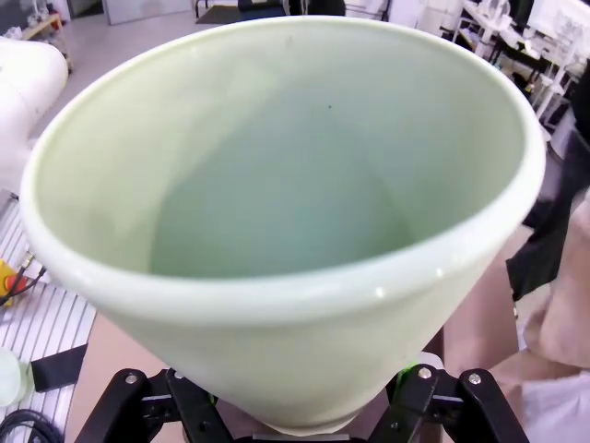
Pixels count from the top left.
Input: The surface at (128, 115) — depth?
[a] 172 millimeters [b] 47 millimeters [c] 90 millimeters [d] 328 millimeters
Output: [c]
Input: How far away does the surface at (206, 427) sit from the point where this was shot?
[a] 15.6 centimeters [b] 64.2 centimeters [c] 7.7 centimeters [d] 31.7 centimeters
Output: [c]
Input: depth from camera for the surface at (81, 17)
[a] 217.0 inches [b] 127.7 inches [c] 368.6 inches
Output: [b]
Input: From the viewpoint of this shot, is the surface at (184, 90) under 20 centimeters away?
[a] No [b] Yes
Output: [b]
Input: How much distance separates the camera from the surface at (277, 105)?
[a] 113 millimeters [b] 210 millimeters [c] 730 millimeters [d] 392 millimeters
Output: [a]
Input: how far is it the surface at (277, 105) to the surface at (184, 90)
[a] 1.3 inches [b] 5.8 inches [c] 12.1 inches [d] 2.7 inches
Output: [a]
